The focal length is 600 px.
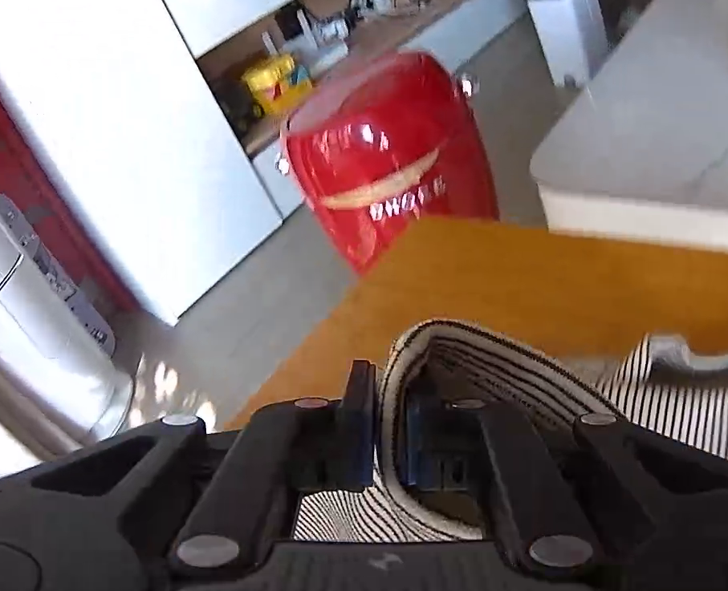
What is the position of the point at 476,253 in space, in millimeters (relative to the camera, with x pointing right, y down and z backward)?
(86, -31, -452)

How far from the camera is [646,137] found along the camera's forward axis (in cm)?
66.5

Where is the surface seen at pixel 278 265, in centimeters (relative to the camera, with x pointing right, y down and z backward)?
(-23.5, -8.0, -163.3)

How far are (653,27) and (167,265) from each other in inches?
52.21

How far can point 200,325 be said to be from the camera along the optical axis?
61.77 inches

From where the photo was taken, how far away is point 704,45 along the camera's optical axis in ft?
2.545

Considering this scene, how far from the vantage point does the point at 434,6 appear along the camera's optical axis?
2.098m

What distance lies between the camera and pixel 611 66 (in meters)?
0.843

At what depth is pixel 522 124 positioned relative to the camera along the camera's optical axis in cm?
165.3

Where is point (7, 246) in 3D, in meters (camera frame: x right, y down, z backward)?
(-0.787, -0.089, -1.154)

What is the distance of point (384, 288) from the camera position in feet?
1.530

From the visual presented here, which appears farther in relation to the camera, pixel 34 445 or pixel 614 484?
pixel 34 445

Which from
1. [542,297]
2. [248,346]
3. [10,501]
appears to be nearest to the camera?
[10,501]

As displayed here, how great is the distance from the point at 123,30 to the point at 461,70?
51.28 inches

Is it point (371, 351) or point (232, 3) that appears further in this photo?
point (232, 3)

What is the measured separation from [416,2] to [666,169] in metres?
1.873

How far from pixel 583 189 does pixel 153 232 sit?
121.7 centimetres

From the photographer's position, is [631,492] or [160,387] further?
[160,387]

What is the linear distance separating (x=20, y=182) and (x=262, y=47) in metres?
0.937

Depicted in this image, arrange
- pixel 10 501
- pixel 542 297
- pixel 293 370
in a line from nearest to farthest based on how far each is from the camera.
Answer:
pixel 10 501
pixel 542 297
pixel 293 370

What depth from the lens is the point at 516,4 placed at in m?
2.281

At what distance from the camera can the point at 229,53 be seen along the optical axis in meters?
1.816

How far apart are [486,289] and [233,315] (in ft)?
3.965
